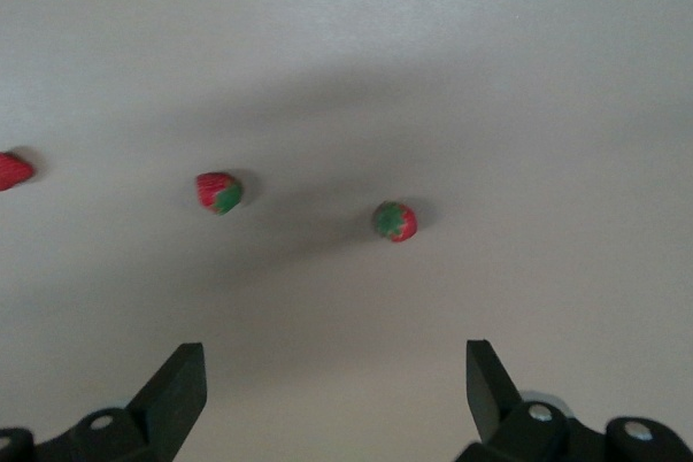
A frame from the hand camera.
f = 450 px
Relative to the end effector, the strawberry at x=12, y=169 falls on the left.
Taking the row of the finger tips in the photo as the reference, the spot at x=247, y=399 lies below it.
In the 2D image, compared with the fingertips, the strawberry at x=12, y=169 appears higher.
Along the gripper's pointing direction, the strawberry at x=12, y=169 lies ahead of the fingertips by 19.5 cm.
